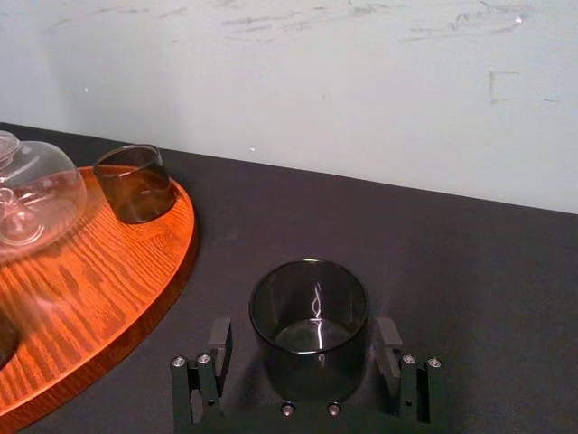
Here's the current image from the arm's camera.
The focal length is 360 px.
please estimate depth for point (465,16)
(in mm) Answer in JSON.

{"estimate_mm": 283}

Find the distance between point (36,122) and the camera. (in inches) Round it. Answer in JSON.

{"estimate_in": 26}

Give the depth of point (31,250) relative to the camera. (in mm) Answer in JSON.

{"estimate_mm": 328}

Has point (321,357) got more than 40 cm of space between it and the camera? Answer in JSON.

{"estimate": false}

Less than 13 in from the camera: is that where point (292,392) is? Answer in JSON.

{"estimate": true}

